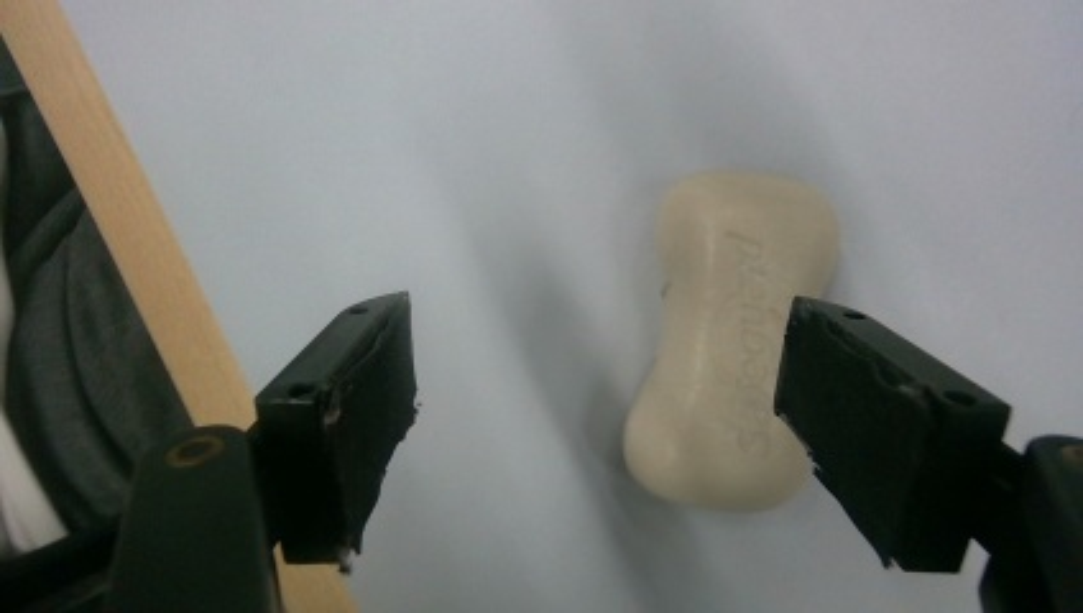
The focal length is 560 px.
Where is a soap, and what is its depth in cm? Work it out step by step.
Pixel: (716, 453)
Endpoints: (709, 505), (753, 173)
Span in pixels = sqrt((753 - 709)^2 + (505 - 173)^2) = 335 px
Actual span ≈ 9.1 cm
Distance = focal length * actual span / span in pixels = 560 * 9.1 / 335 = 15.2 cm
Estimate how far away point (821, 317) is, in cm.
8.9
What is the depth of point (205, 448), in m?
0.07
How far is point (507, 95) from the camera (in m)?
0.18
